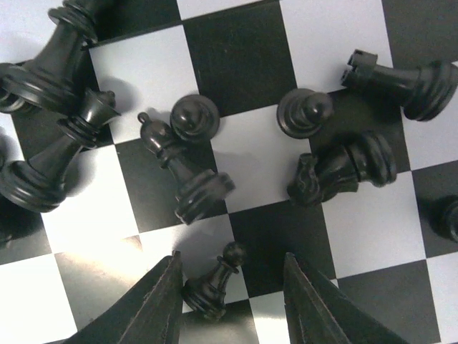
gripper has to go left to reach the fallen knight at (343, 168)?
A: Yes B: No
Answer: B
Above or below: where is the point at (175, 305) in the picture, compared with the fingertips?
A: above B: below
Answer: B
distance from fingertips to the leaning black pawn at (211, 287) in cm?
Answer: 1.0 centimeters
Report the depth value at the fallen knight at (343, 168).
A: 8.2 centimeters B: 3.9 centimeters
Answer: A
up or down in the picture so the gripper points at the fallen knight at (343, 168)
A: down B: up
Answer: B
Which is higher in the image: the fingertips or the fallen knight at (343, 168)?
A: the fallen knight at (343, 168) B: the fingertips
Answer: A
